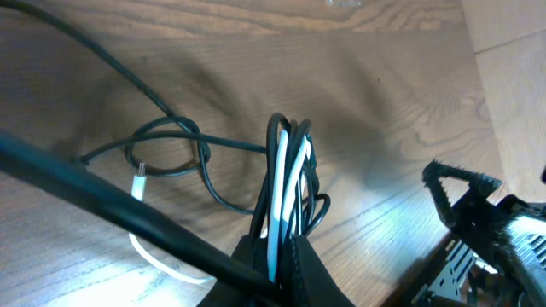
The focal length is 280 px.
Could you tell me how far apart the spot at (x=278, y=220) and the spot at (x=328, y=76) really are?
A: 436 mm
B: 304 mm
B
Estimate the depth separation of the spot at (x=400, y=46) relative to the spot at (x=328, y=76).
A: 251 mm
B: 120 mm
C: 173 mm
B
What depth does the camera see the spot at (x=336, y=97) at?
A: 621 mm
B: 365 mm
B
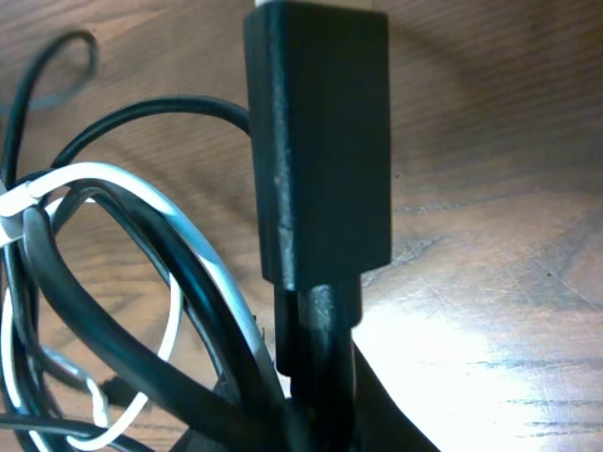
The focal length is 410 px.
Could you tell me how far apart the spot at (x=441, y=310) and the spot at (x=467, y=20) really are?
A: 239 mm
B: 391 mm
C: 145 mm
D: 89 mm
C
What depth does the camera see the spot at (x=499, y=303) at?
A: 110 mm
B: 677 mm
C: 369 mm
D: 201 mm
D
